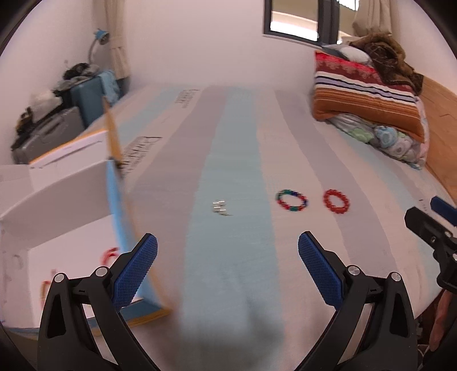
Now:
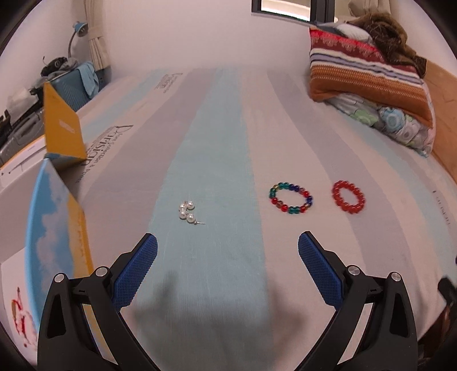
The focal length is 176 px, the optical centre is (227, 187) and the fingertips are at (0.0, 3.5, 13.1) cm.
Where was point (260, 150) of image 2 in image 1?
[270, 164]
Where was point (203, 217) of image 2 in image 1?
[231, 211]
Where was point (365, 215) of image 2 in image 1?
[349, 215]
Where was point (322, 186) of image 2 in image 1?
[315, 193]
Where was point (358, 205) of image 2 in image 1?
[343, 207]
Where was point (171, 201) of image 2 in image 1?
[206, 200]
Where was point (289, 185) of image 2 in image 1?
[291, 192]
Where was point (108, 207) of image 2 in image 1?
[153, 203]
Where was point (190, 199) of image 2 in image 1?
[221, 198]
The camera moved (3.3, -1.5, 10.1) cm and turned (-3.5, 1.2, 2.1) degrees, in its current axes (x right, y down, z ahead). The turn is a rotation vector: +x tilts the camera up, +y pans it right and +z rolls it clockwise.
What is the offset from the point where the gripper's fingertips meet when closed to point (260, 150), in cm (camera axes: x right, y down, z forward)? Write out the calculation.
Same point in image 1: (270, 164)
Lens distortion: small
With the camera's turn undone = (270, 164) rotated by (3.5, -1.2, -2.1) degrees = (265, 152)
Disparity in x = 265 - 260 = 5 px, too small to triangulate
Depth by eye: about 34.8 cm
Right of the camera: about 6.8 cm
Down from the camera: about -7.5 cm
Offset = (right, down, depth) - fingertips = (6.8, -7.5, 34.8) - (0.0, 3.5, 13.1) = (6.8, -11.0, 21.7) cm
Would closing now pinch that exact spot? no
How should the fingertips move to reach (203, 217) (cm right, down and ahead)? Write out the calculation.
Same point in image 1: (231, 211)
Lens distortion: small
With the camera's turn undone = (231, 211) rotated by (3.5, -1.2, -2.1) degrees = (228, 200)
Disparity in x = 228 - 203 = 25 px
Pixels from centre = 228 - 227 = 1 px
Depth = (focal length * move right - pixels from centre * move ahead) / disparity = (176 * 3.3 - 1 * 10.1) / 25 = (580.8 - 10.1) / 25 = 570.7 / 25 = 22.8 cm
Right of the camera = (x - centre x) * depth / focal length = (203 - 227) * 22.8 / 176 = -3.1 cm
Down from the camera = (y - centre y) * depth / focal length = (217 - 187) * 22.8 / 176 = 3.9 cm
Offset = (right, down, depth) - fingertips = (-3.1, 3.9, 22.8) - (0.0, 3.5, 13.1) = (-3.1, 0.4, 9.7) cm
Would closing now pinch that exact spot? no
